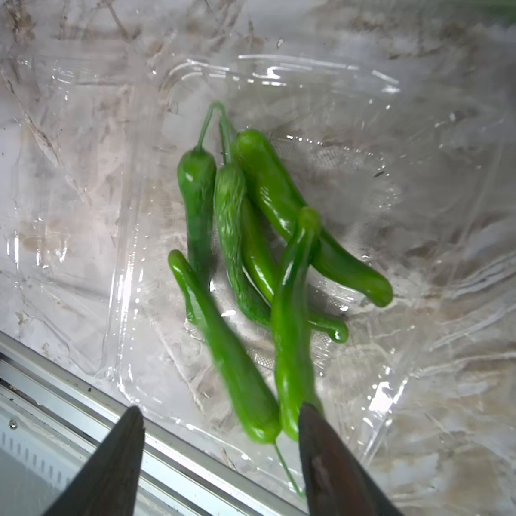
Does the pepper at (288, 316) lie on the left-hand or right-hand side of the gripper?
Right.
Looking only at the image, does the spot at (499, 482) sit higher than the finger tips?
No.
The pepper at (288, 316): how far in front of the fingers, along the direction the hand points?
Roughly 0.042 m.
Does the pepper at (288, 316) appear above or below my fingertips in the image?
Above.
